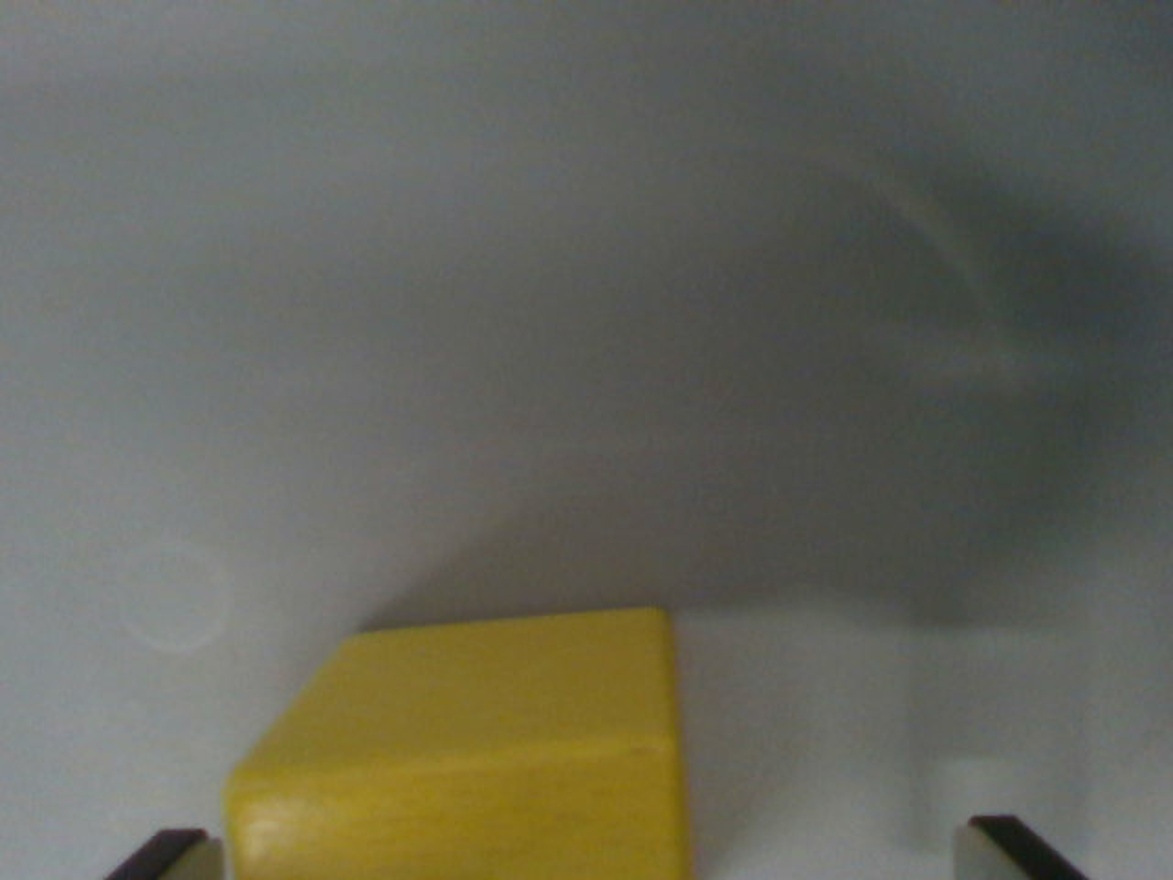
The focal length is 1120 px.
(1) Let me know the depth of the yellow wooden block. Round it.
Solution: 11 cm.
